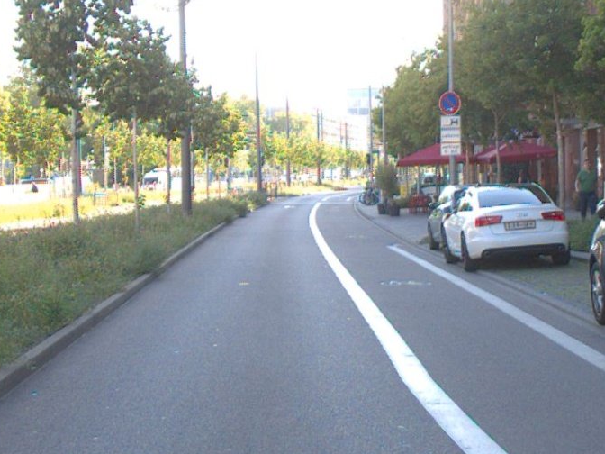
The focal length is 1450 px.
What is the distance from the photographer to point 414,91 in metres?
64.0

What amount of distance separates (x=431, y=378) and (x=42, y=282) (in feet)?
17.6

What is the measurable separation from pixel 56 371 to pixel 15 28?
575 inches

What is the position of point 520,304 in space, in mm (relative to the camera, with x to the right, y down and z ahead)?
(2563, 873, 17110)

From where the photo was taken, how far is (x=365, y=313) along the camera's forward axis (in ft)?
52.8

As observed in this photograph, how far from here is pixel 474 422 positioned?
9.11 meters

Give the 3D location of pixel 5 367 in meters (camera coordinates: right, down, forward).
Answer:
(-2.14, 0.96, 10.50)

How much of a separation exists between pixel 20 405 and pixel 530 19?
24.8 meters

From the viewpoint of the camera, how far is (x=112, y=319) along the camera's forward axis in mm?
15283

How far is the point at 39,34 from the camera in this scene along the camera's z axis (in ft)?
77.5

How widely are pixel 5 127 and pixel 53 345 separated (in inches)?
2081

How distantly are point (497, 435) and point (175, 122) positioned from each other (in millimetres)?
35324

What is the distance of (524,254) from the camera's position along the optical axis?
26.6 m

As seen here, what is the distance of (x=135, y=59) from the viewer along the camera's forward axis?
33.4m

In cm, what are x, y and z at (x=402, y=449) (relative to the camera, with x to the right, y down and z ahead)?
(56, 118, 811)

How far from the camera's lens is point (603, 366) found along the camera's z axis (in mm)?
11826

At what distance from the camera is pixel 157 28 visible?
33894 mm
